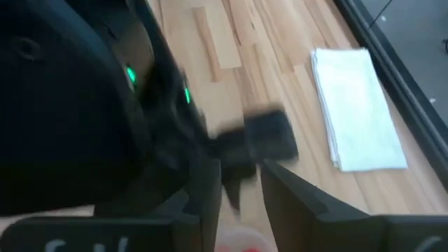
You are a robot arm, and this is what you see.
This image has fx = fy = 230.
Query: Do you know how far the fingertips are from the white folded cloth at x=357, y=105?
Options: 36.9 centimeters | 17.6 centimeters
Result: 36.9 centimeters
